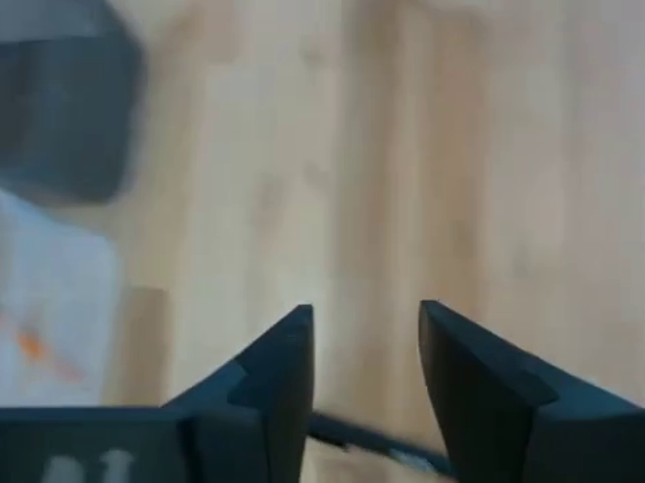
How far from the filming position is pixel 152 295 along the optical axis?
261 mm

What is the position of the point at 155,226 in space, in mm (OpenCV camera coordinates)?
(-104, -10, 271)

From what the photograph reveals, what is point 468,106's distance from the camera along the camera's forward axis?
24.8 centimetres

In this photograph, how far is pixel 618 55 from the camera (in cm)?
23.8

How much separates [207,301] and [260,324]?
35 mm

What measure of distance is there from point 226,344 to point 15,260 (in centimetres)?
15.9

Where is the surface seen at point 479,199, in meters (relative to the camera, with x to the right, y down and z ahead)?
(0.085, -0.023, 0.236)

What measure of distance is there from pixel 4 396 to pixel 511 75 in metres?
0.359

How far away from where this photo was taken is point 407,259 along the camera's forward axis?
0.778 feet

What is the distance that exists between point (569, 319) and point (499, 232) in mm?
55

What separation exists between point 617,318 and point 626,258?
3.1 cm

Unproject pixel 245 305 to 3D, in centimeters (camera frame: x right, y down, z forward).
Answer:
(-4.4, 3.7, 24.9)

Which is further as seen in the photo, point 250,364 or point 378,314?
point 378,314

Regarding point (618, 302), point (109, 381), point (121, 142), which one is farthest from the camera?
point (121, 142)

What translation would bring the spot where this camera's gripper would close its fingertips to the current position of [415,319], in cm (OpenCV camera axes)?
(3.9, 2.2, 12.1)

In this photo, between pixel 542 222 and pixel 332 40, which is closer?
pixel 542 222

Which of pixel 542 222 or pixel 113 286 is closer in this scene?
pixel 542 222

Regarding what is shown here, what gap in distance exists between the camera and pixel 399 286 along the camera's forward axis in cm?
23.5

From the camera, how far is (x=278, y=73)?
0.276 m

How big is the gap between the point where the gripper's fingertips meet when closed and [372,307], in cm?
12.8

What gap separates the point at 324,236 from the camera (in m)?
0.248

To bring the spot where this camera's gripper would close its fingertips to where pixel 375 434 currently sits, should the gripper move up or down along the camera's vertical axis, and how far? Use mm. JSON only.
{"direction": "down", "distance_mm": 79}

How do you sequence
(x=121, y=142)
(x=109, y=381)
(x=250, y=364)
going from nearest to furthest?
(x=250, y=364), (x=109, y=381), (x=121, y=142)

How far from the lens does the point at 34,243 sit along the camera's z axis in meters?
0.285

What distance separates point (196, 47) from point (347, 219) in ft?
0.523

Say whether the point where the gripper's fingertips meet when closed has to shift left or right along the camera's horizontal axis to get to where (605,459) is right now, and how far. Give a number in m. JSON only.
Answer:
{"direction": "right", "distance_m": 0.019}

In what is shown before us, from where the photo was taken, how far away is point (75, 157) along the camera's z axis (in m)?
0.291
